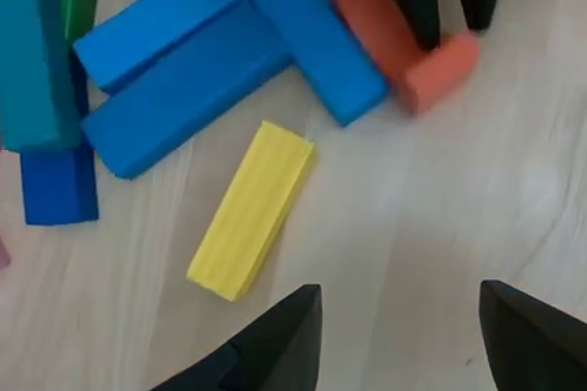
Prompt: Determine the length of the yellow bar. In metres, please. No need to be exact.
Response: 0.07 m.

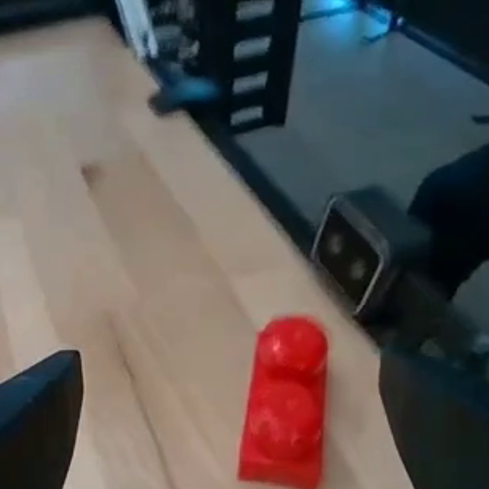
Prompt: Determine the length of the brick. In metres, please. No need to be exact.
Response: 0.07 m.

